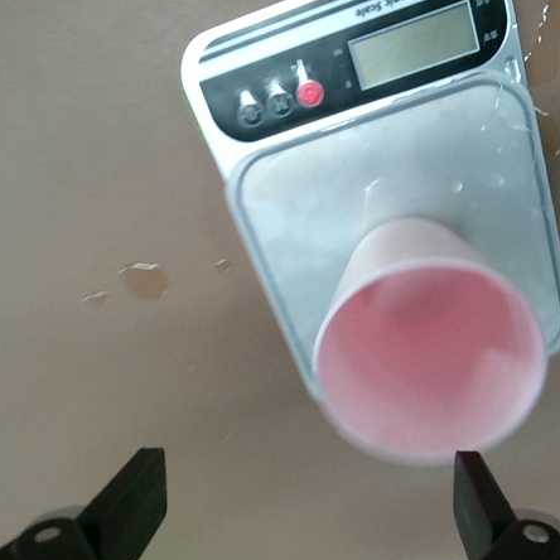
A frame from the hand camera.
> Where do I need to move, side to side and up and down, to be pointing at the scale located at (276, 215)? A rough figure will do. Answer in a sentence.
Lining the jaws up with the scale located at (276, 215) requires a translation of 1 in left and 3 in up.
> remaining end effector advance to the scale located at (276, 215)? A rough figure will do. Answer in a sentence.
In the pointing direction, the distance still to close between the jaws and the scale located at (276, 215) is 3 in.
